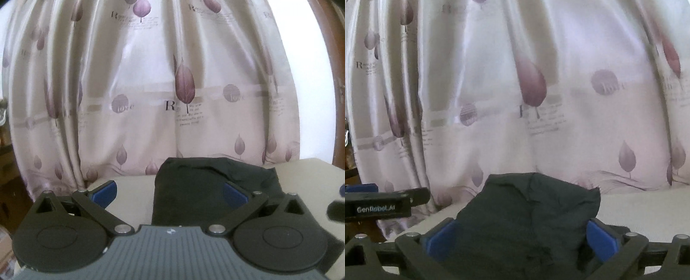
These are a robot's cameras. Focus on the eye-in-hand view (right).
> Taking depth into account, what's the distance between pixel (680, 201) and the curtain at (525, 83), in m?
About 0.546 m.
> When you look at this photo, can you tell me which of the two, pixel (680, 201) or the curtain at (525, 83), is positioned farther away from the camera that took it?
That's the curtain at (525, 83).
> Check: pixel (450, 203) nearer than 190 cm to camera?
Yes.
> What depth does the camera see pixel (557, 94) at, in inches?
Approximately 24.6 in.
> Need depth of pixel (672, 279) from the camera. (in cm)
About 4.7 cm from the camera.
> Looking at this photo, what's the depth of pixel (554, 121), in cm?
About 63.8 cm.
